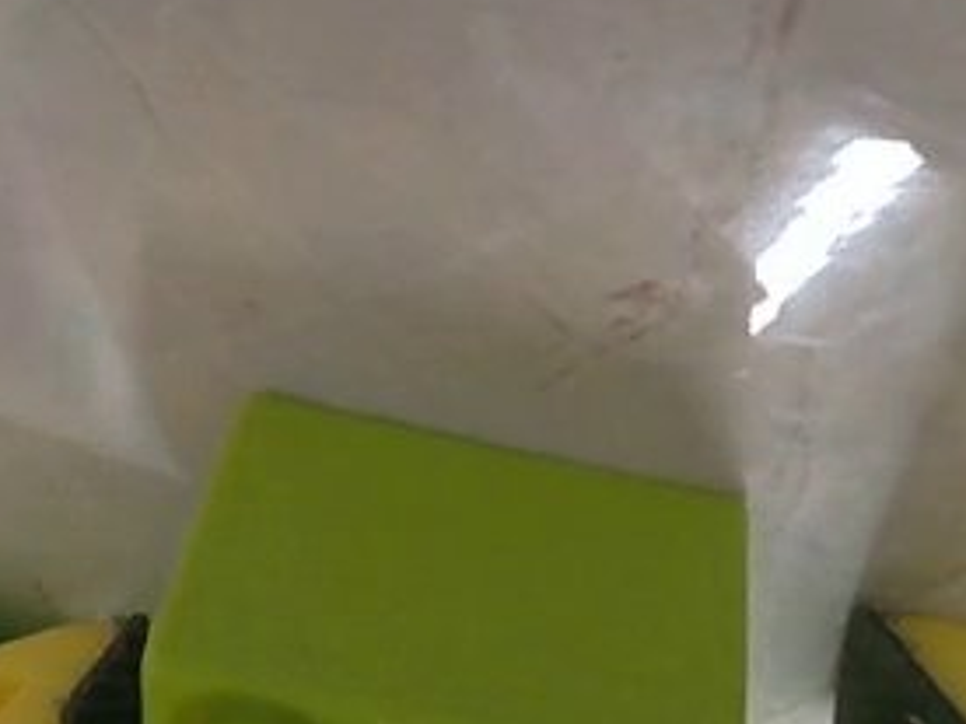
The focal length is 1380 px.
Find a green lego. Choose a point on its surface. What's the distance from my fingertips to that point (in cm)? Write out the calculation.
Where the fingertips would meet: pixel (495, 691), depth: about 9.3 cm
Green lego: pixel (446, 676), depth: about 6.9 cm
Ahead = object depth - fingertip depth = 6.9 - 9.3 = -2.4 cm
Right of the fingertips: about -0.3 cm
Down from the fingertips: about -1.0 cm
Straight-line distance = sqrt(ahead^2 + right^2 + down^2) = sqrt((-2.4)^2 + (-0.3)^2 + (-1.0)^2) = 2.6 cm
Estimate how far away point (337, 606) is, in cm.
7.1
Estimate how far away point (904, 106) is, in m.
0.063
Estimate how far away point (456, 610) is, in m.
0.072
